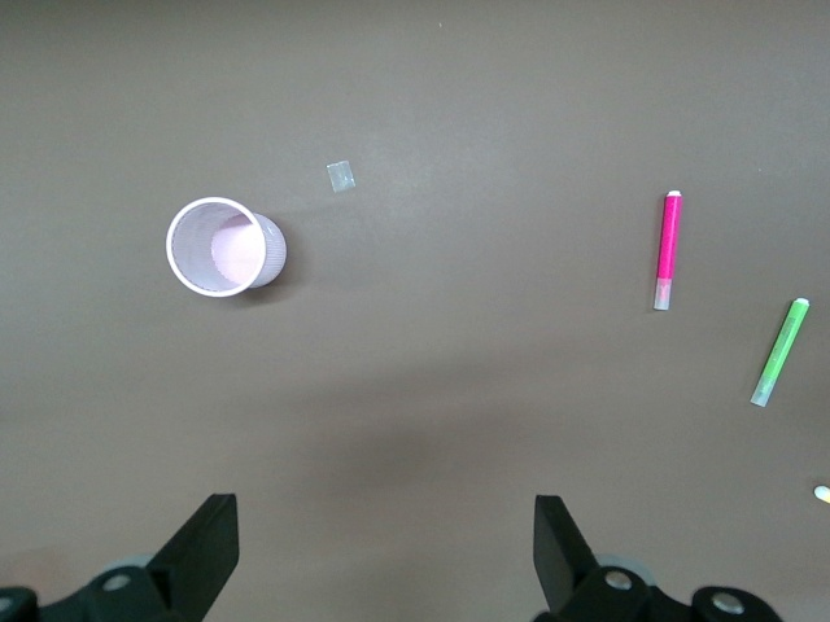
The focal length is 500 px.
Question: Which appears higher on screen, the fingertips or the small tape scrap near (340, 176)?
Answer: The small tape scrap near (340, 176).

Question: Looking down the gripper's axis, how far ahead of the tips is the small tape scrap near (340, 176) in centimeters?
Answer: 38.9 cm.

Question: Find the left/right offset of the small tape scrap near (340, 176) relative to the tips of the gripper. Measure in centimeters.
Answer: 7.4 cm left.

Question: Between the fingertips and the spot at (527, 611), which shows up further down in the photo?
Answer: The spot at (527, 611).

